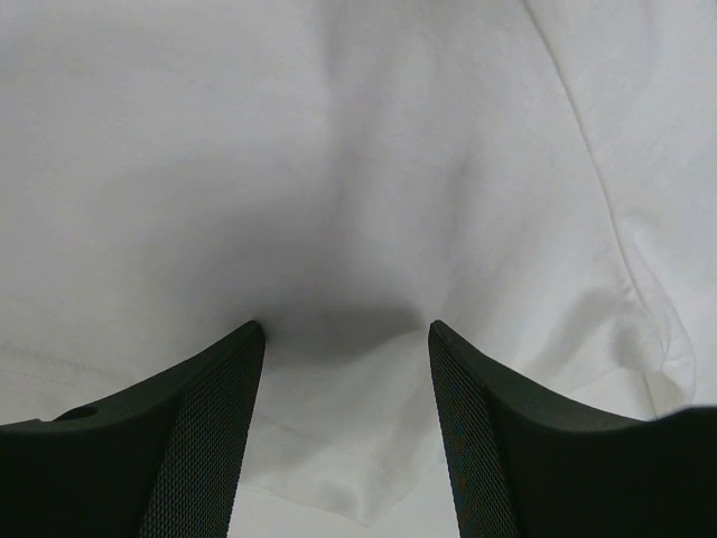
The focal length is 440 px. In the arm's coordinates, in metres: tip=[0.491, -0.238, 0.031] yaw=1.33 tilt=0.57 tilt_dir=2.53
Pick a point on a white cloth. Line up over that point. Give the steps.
White cloth: pixel (344, 173)
Where the gripper would land: (336, 315)
Error right in the image ~ 0.004 m
Error up in the image ~ 0.051 m
Image right, in the arm's axes = (cos(yaw), sin(yaw)) = (cos(1.33), sin(1.33)) = (0.238, 0.971)
Image up, in the arm's axes = (-sin(yaw), cos(yaw)) = (-0.971, 0.238)
Move = error right * image right + error up * image up = 0.004 * (0.238, 0.971) + 0.051 * (-0.971, 0.238) = (-0.049, 0.016) m
New position = tip + move = (0.491, -0.238) + (-0.049, 0.016) = (0.442, -0.222) m
Distance to move = sqrt((-0.049)**2 + 0.016**2) = 0.052 m
Lined up before the move (within 0.02 m)? 0.052 >= 0.02, so no
